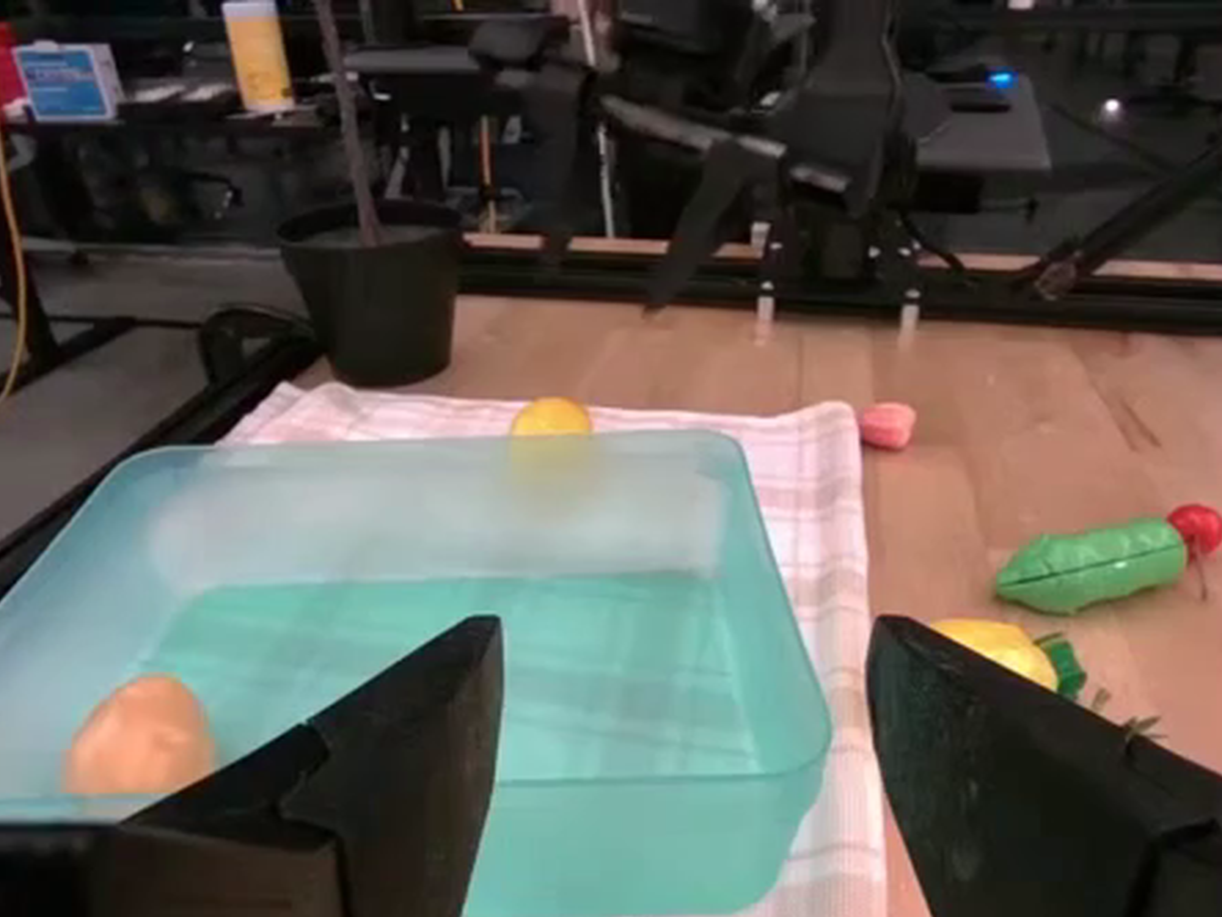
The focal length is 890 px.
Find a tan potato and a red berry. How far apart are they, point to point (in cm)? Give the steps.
Tan potato: pixel (144, 742), depth ~ 26.7 cm
Red berry: pixel (1195, 521), depth ~ 39.7 cm
Gap across the image ~ 40.9 cm
Depth gap = 39.7 - 26.7 = 13.0 cm
Total distance = sqrt(gap across the image**2 + depth gap**2) = sqrt(40.9**2 + 13.0**2) = 42.9 cm
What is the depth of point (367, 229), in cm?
56.0
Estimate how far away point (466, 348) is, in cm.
63.3
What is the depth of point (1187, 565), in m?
0.402
